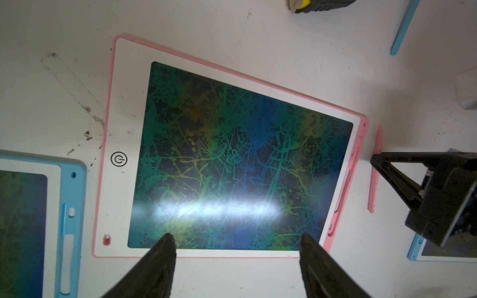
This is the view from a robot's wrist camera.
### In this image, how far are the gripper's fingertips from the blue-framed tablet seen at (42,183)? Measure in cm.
approx 17.0 centimeters

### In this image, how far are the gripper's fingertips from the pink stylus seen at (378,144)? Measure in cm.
approx 24.4 centimeters

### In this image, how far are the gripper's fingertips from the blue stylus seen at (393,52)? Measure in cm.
approx 28.2 centimeters

